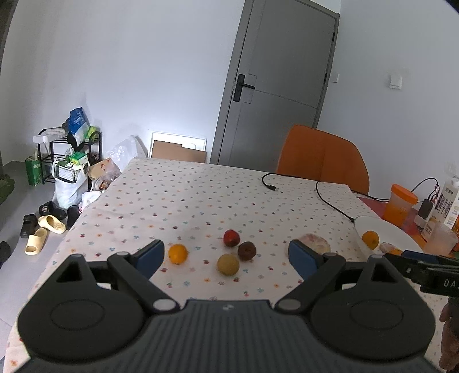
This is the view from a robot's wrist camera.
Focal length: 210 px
Looking at the gripper camera image, is the yellow-green fruit seen at (227, 264) narrower than 3 in?
1: Yes
2: No
=> 1
Does the dark brown fruit seen at (246, 250) have a width larger than 0.6 in?
1: Yes
2: No
=> 1
Work out the camera-relative left/right, up/down and forward/back move that takes the red fruit seen at (231, 237) to the spot where the yellow-green fruit seen at (227, 264) is.
1: left 0.2 in, up 0.9 in, back 2.0 in
2: left 0.2 in, down 0.9 in, back 2.0 in
=> 2
Relative to the dark brown fruit seen at (246, 250), where is the red fruit seen at (231, 237) along the camera's left/right, up/down and forward/back axes?
1: right 0.8 in, up 0.6 in, forward 0.7 in
2: left 0.8 in, up 0.6 in, forward 0.7 in
=> 2
